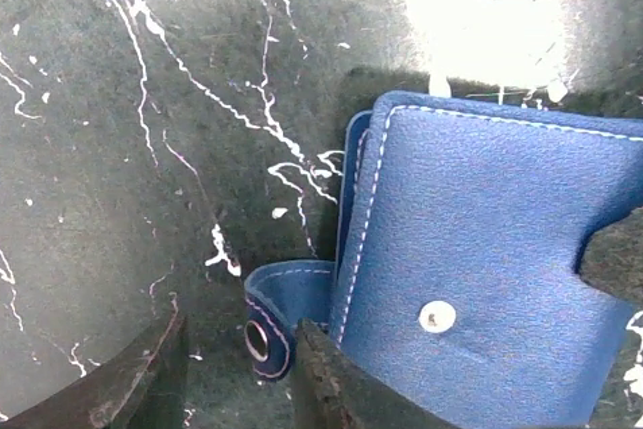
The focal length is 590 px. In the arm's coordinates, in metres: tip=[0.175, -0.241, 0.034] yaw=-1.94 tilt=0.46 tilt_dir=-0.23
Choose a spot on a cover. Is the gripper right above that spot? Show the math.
Cover: pixel (492, 294)
Going straight down, the gripper lands at: (238, 301)
Gap right in the image: about 0.063 m
Gap up in the image: about 0.012 m
Image right, in the arm's axes = (cos(yaw), sin(yaw)) = (cos(-1.94), sin(-1.94)) = (-0.361, -0.933)
Image up, in the arm's axes = (-sin(yaw), cos(yaw)) = (0.933, -0.361)
Move = gap right * image right + gap up * image up = 0.063 * (-0.361, -0.933) + 0.012 * (0.933, -0.361) = (-0.012, -0.063) m
Target = tip + move = (0.175, -0.241) + (-0.012, -0.063) = (0.163, -0.304) m
Distance to move = sqrt((-0.012)^2 + (-0.063)^2) = 0.064 m
Lined up (within 0.02 m)? 0.064 >= 0.02, so no
